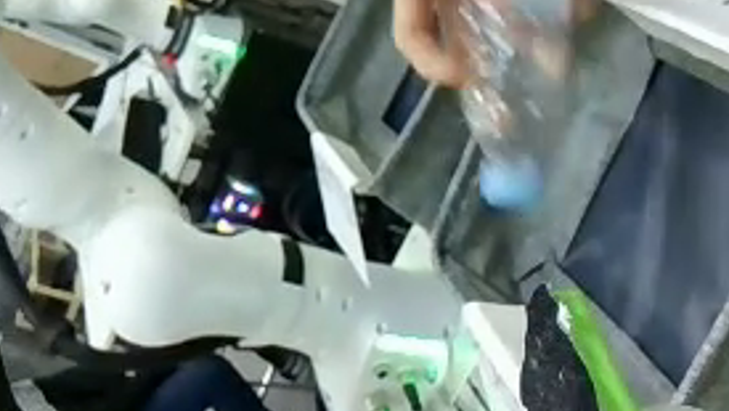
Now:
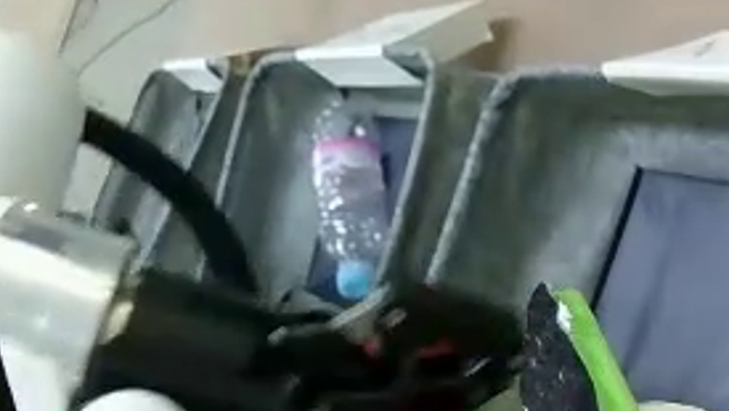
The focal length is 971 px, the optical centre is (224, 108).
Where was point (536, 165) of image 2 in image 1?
out of view
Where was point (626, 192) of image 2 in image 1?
out of view
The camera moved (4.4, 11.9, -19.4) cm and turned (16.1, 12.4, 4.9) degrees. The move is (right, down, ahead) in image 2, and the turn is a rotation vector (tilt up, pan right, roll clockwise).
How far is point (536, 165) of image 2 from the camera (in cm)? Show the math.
Match in image 1: out of view, so can't triangulate
Depth ≈ 54.5 cm
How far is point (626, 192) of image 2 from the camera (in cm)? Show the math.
Match in image 1: out of view, so can't triangulate
Depth ≈ 53.0 cm
